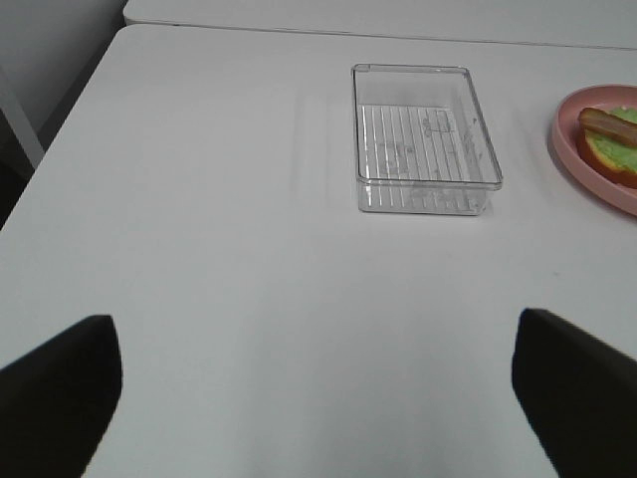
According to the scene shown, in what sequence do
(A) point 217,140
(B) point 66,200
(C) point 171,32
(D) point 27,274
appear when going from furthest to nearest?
1. (C) point 171,32
2. (A) point 217,140
3. (B) point 66,200
4. (D) point 27,274

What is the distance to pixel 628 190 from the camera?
497 mm

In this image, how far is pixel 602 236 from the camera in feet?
1.529

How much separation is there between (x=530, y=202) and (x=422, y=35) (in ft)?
1.067

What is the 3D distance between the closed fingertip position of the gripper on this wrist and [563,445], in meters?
0.056

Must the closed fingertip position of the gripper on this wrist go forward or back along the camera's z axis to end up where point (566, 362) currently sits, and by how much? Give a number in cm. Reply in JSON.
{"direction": "back", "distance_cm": 2.1}

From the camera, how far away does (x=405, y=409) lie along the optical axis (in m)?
0.350

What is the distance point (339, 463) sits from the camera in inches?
12.80

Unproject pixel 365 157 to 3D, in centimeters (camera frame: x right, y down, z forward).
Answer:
(5.3, -6.4, 52.8)

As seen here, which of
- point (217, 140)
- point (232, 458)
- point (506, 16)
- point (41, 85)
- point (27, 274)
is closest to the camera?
point (232, 458)

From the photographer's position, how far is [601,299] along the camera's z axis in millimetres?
419

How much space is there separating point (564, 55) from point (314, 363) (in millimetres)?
565

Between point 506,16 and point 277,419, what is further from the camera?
point 506,16

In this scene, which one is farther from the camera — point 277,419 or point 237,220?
point 237,220

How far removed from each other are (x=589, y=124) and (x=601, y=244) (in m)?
0.134

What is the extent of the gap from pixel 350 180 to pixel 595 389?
16.51 inches

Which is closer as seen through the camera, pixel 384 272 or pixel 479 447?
pixel 479 447

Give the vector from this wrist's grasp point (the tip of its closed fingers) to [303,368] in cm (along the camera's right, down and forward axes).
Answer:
(-1.0, 8.2, 24.7)

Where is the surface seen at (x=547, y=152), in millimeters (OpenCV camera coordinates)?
(254, -71, 543)

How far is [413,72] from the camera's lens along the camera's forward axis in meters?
0.568

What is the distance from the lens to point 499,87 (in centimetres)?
62.3

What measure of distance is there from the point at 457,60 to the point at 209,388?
0.524 meters

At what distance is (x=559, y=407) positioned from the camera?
0.102 metres

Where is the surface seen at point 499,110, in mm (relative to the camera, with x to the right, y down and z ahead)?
(219, -128, 592)

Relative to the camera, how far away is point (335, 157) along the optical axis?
52.6 centimetres

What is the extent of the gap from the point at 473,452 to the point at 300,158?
31.6 centimetres

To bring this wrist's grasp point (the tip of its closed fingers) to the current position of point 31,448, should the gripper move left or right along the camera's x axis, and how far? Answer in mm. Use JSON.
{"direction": "left", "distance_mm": 49}
